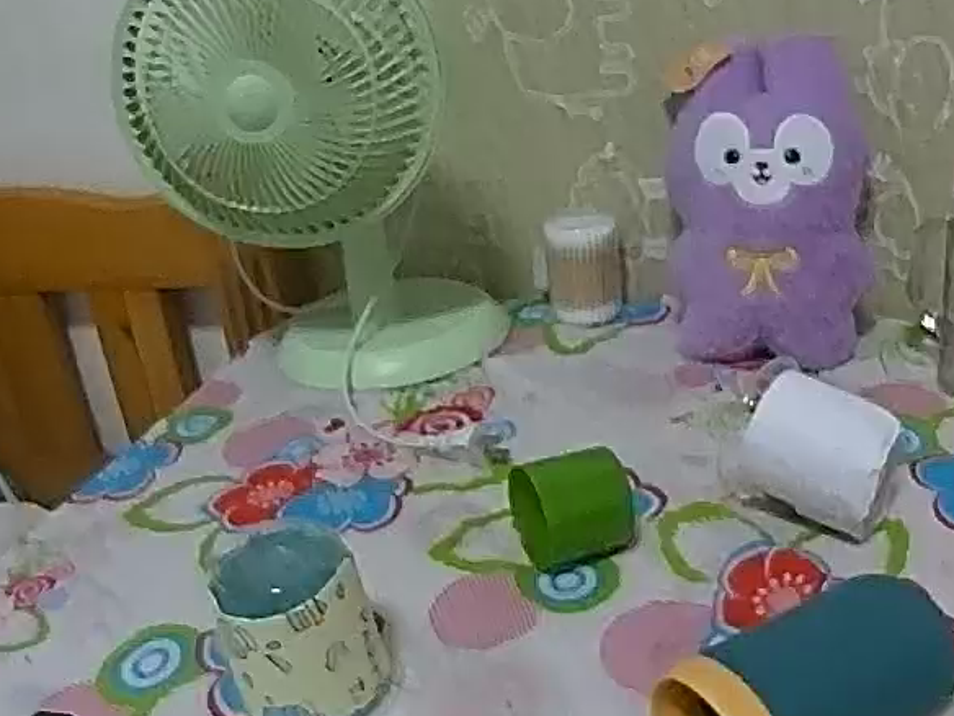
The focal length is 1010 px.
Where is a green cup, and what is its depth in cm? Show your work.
Location: (575, 502)
Edges: (559, 457), (587, 557)
Apparent span = sqrt((587 - 559)^2 + (557 - 457)^2) = 104 px
Physical span: about 5.0 cm
Depth = focal length * physical span / apparent span = 1010 * 5.0 / 104 = 48.6 cm
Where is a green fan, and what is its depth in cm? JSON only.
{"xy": [275, 53], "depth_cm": 55.2}
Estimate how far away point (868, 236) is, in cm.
70.6
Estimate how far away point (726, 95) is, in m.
0.646
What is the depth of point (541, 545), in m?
0.503
